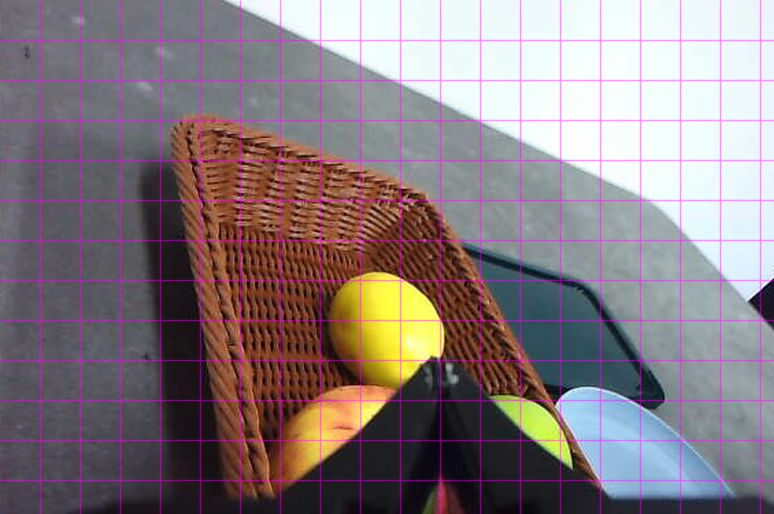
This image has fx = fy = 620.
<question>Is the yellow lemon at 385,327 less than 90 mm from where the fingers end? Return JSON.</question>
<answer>{"answer": false}</answer>
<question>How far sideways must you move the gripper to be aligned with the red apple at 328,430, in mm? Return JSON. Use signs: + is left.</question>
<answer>{"left_mm": 41}</answer>
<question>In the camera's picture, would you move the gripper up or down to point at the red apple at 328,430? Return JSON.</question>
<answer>{"answer": "down"}</answer>
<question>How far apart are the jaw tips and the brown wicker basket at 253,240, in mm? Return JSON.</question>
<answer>{"answer_mm": 289}</answer>
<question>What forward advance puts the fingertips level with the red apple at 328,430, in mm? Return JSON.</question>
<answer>{"answer_mm": 76}</answer>
